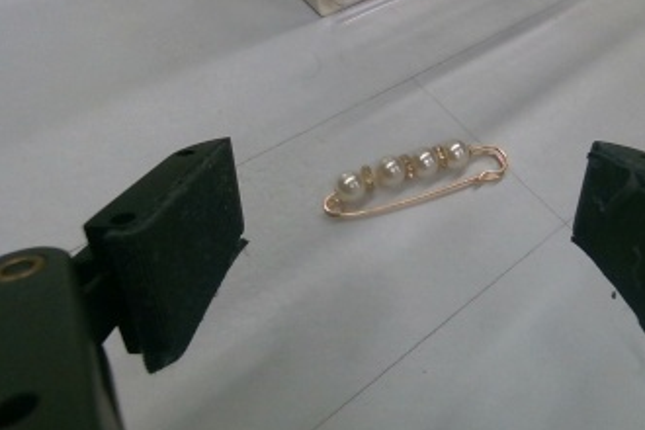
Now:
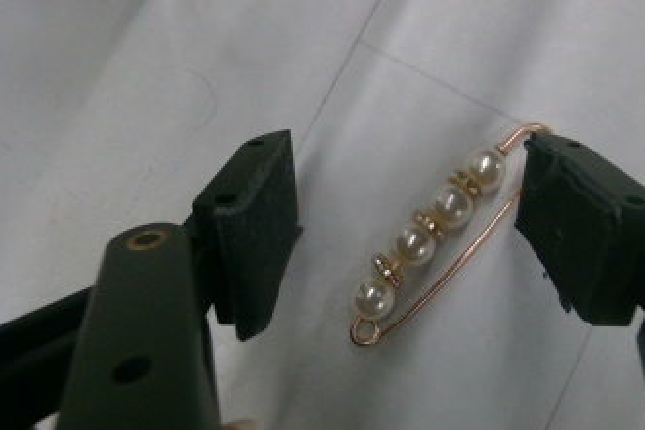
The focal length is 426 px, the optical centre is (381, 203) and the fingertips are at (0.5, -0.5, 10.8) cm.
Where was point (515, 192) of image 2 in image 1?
[474, 177]
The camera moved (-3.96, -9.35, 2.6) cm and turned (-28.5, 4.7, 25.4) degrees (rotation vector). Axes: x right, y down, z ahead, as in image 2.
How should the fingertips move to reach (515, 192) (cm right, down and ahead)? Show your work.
In image 1: (474, 177)
Lens distortion: small
Without the rotation = (474, 177) rotated by (28.5, -4.7, -25.4) degrees = (376, -93)
Parallax in y = -93 - 192 = -285 px
Pixels from centre = -93 - 203 = -296 px
Depth = (focal length * move down - pixels from centre * move ahead) / parallax = (426 * (-9.35) - (-296) * 2.6) / (-285) = (-3983.1 - (-769.6)) / (-285) = -3213.5 / (-285) = 11.3 cm
Right of the camera = (x - centre x) * depth / focal length = (515 - 381) * 11.3 / 426 = 3.6 cm
Down from the camera = (y - centre y) * depth / focal length = (192 - 203) * 11.3 / 426 = -0.3 cm
Offset = (right, down, depth) - fingertips = (3.6, -0.3, 11.3) - (0.5, -0.5, 10.8) = (3.1, 0.2, 0.5) cm
Is that point where the fingertips would close? maybe
